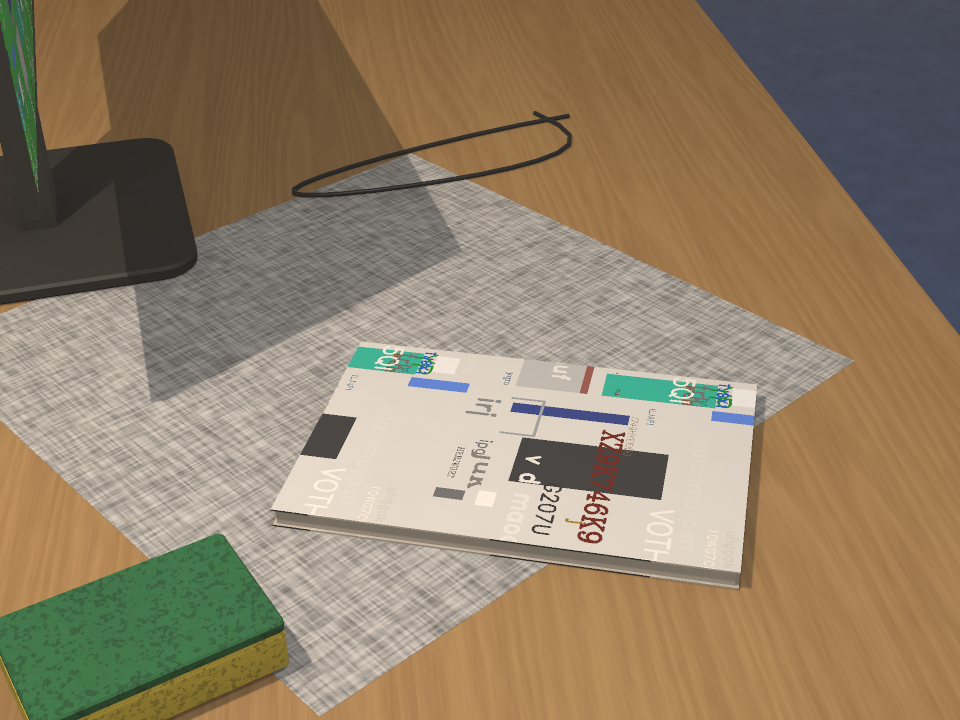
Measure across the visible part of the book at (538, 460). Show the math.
Real size ≈ 23.5 cm
Edge pixels: (312, 432), (747, 487)
Size in pixels = √((747 - 312)² + (487 - 432)²) = 438 px
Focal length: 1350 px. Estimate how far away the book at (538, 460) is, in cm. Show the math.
Depth = focal length · real size / size in pixels = 1350 · 23.5 / 438 = 72.4 cm
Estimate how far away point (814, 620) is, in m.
0.63
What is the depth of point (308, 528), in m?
0.69
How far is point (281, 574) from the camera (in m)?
0.66
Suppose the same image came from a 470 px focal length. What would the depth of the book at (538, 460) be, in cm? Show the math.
Depth = focal length · real size / size in pixels = 470 · 23.5 / 438 = 25.2 cm
